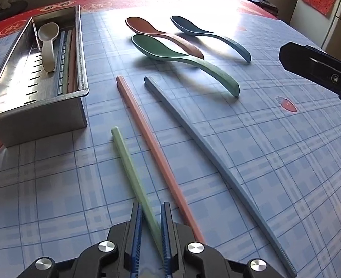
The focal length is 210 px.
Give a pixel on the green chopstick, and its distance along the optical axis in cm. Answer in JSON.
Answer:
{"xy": [129, 173], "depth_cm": 14.1}

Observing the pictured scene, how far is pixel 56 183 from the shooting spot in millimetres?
130

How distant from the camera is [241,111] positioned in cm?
20.3

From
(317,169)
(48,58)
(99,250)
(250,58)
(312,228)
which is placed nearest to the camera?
(99,250)

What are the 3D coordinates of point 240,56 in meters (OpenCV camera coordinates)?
(0.109, -0.126, 0.286)

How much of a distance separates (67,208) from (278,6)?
2187mm

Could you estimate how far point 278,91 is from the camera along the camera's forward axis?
0.793 ft

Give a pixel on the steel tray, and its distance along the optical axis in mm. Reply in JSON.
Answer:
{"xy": [31, 119], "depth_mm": 131}

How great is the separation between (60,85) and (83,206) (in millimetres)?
141

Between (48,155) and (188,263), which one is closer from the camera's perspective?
(188,263)

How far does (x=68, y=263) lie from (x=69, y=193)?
0.069 metres

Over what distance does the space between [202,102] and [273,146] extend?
0.270ft

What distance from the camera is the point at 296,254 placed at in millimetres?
117

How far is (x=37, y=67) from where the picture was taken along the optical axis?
0.218 meters

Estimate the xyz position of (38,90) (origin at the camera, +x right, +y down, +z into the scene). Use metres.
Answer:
(-0.144, -0.057, 0.190)

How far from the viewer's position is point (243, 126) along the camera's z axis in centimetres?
18.9

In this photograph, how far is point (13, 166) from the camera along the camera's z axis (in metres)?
0.132

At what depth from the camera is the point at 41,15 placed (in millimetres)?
266

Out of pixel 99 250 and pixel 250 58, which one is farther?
pixel 250 58
